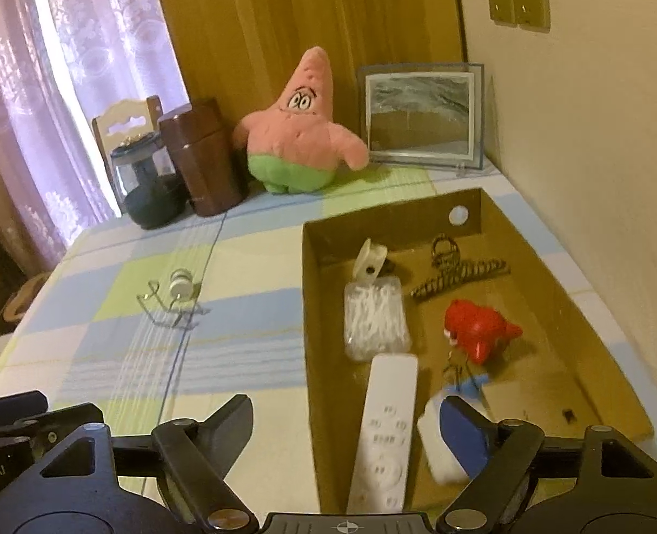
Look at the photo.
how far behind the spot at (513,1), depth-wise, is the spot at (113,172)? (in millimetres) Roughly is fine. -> 283mm
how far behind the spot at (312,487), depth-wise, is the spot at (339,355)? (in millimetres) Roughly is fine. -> 92mm
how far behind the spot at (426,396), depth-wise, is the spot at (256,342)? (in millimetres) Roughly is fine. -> 102mm
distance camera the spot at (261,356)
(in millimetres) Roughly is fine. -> 397mm
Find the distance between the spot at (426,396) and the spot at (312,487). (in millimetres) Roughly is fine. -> 119mm
